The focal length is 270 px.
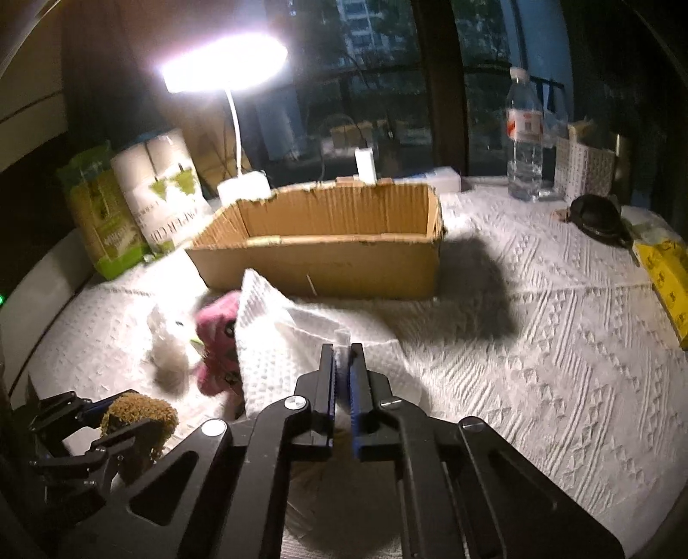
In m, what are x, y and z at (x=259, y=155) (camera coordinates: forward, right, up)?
(0.528, -0.183, 0.283)

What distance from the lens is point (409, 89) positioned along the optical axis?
0.441m

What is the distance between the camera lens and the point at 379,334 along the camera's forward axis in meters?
0.209

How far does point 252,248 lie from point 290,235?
13.8cm

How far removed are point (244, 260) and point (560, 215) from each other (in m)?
0.434

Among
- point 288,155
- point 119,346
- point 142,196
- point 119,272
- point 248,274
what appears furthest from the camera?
point 288,155

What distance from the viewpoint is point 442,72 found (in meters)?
0.371

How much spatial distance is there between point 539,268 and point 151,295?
19.61 inches

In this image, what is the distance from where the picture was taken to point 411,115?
47.8 centimetres

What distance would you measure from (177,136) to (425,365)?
19.16 inches

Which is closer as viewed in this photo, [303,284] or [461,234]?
[303,284]

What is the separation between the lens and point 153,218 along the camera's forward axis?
364 millimetres

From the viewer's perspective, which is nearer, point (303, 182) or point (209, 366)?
point (209, 366)

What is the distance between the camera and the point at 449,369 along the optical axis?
17.1 cm

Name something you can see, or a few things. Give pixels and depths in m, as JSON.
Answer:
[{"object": "white waffle cloth", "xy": [275, 340], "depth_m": 0.143}]

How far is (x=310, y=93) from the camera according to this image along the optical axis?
46.3 centimetres

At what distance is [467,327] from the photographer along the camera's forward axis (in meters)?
0.196

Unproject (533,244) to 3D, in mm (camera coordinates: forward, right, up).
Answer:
(260, 237, 45)
